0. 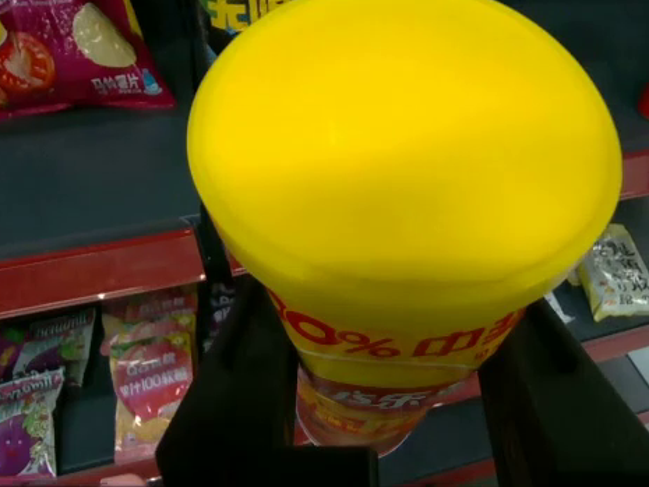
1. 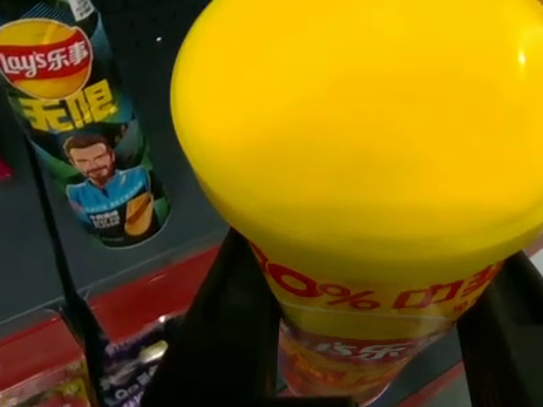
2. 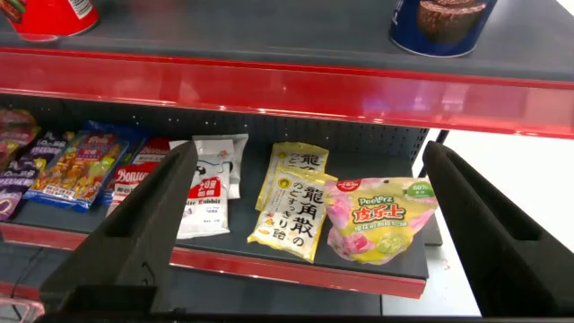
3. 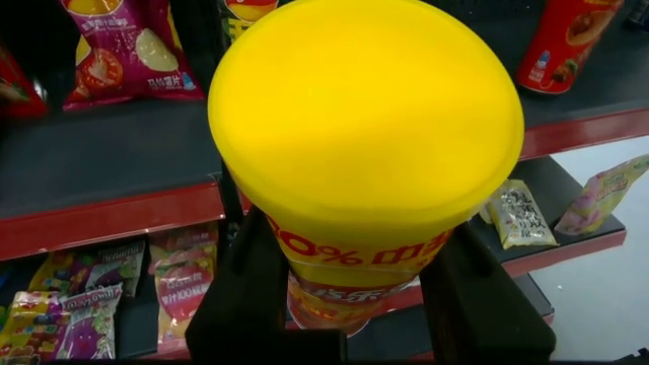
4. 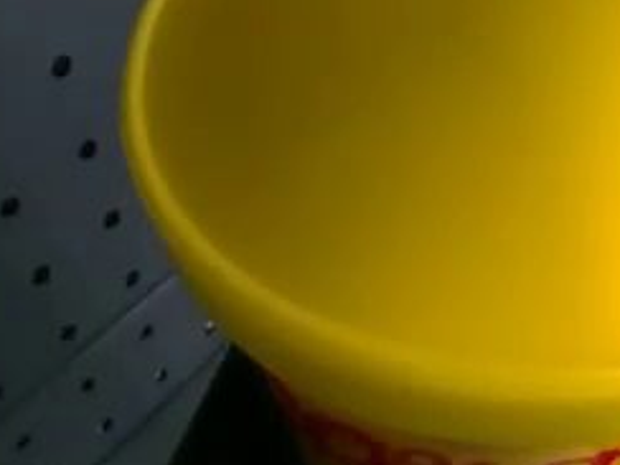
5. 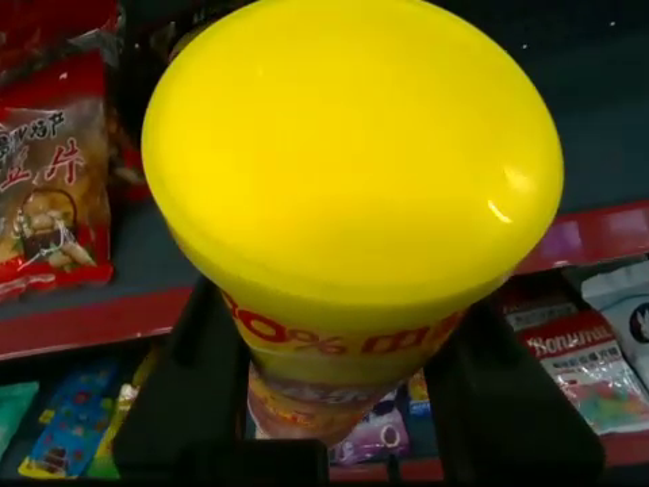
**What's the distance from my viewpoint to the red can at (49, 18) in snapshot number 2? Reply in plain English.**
The range from the camera to the red can at (49, 18) in snapshot number 2 is 23.7 centimeters.

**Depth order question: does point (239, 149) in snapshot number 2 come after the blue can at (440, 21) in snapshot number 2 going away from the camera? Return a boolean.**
True

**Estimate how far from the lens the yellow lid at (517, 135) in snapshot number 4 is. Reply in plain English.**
The yellow lid at (517, 135) in snapshot number 4 has a depth from the camera of 6.3 centimeters.

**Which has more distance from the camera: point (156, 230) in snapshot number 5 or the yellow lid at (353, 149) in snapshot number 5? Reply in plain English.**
Of the yellow lid at (353, 149) in snapshot number 5 and point (156, 230) in snapshot number 5, the more distant from the viewpoint is point (156, 230) in snapshot number 5.

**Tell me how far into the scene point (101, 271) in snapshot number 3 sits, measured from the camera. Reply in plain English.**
The distance between the camera and point (101, 271) in snapshot number 3 comes out to 68.5 centimeters.

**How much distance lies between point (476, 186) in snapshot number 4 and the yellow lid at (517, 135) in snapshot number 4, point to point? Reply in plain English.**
In the real scene, point (476, 186) in snapshot number 4 and the yellow lid at (517, 135) in snapshot number 4 are separated by 0.6 centimeters, point to point.

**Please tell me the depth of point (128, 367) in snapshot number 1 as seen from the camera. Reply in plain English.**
Point (128, 367) in snapshot number 1 sits 69.5 centimeters from the camera.

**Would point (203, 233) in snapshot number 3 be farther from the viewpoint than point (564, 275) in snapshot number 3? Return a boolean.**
False

